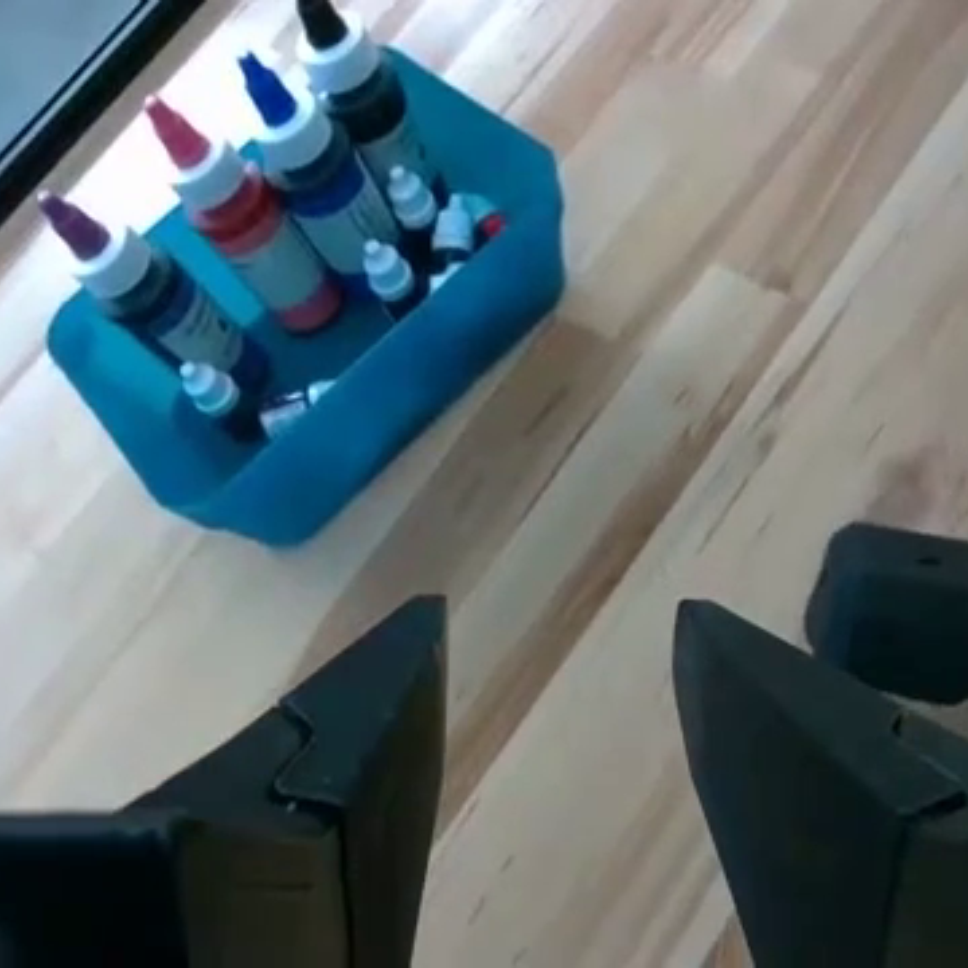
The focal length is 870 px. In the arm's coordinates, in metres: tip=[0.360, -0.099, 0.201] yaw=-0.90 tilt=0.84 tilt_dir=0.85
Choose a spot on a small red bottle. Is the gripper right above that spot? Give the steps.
Small red bottle: pixel (224, 189)
Spot straight below the gripper: (648, 820)
Gap right in the image ≈ -0.131 m
Gap up in the image ≈ 0.208 m
Image right, in the arm's axes = (cos(yaw), sin(yaw)) = (cos(-0.90), sin(-0.90)) = (0.622, -0.783)
Image up, in the arm's axes = (-sin(yaw), cos(yaw)) = (0.783, 0.622)
Move = gap right · image right + gap up · image up = -0.131 · (0.622, -0.783) + 0.208 · (0.783, 0.622) = (0.081, 0.232) m
New position = tip + move = (0.360, -0.099) + (0.081, 0.232) = (0.441, 0.133) m
Length of the move = √(0.081² + 0.232²) = 0.246 m
Lined up (within 0.02 m)? 0.246 ≥ 0.02, so no
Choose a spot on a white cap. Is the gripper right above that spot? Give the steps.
White cap: pixel (385, 267)
Spot straight below the gripper: (648, 820)
Gap right in the image ≈ -0.085 m
Gap up in the image ≈ 0.205 m
Image right, in the arm's axes = (cos(yaw), sin(yaw)) = (cos(-0.90), sin(-0.90)) = (0.622, -0.783)
Image up, in the arm's axes = (-sin(yaw), cos(yaw)) = (0.783, 0.622)
Move = gap right · image right + gap up · image up = -0.085 · (0.622, -0.783) + 0.205 · (0.783, 0.622) = (0.108, 0.194) m
New position = tip + move = (0.360, -0.099) + (0.108, 0.194) = (0.468, 0.095) m
Length of the move = √(0.108² + 0.194²) = 0.222 m
Lined up (within 0.02 m)? 0.222 ≥ 0.02, so no
